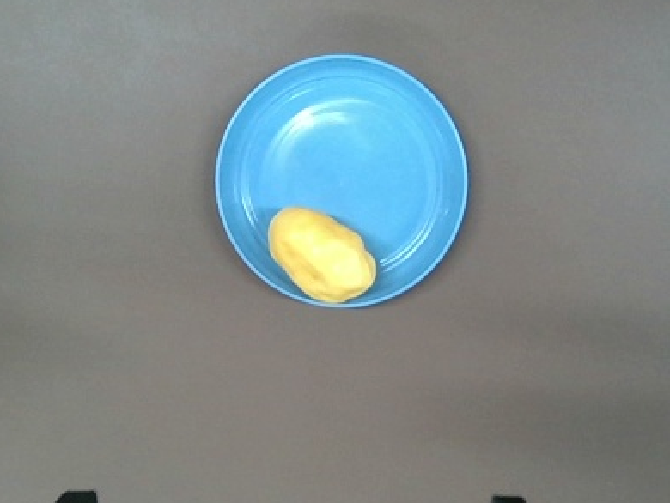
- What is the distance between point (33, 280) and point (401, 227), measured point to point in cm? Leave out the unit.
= 32.3
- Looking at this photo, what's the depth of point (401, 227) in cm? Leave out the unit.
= 54.1
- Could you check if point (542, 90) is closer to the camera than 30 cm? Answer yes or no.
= No.
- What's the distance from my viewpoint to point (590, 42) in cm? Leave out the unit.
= 52.1
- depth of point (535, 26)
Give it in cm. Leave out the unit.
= 52.2
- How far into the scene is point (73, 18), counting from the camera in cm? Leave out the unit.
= 54.7
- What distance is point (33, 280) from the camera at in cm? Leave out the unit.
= 58.3
